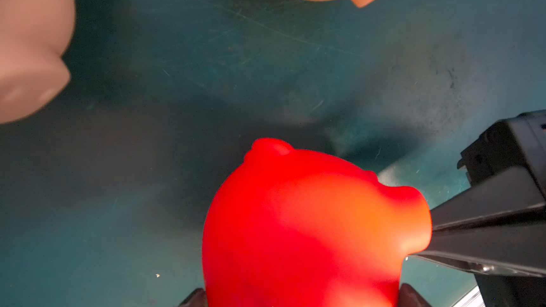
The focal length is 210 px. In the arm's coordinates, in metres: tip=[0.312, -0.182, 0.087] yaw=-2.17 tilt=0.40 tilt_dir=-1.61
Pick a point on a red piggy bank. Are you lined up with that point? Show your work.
Red piggy bank: at (311, 234)
Where the gripper would land: (301, 280)
Offset right in the image ≈ 0.002 m
Offset up in the image ≈ 0.027 m
Image right, in the arm's axes = (cos(yaw), sin(yaw)) = (cos(-2.17), sin(-2.17)) = (-0.564, -0.826)
Image up, in the arm's axes = (-sin(yaw), cos(yaw)) = (0.826, -0.564)
Move = offset right × image right + offset up × image up = 0.002 × (-0.564, -0.826) + 0.027 × (0.826, -0.564) = (0.021, -0.017) m
Target = tip + move = (0.312, -0.182) + (0.021, -0.017) = (0.333, -0.199) m
Distance to move = √(0.021² + (-0.017)²) = 0.027 m
Lined up (within 0.02 m)? 0.027 ≥ 0.02, so no
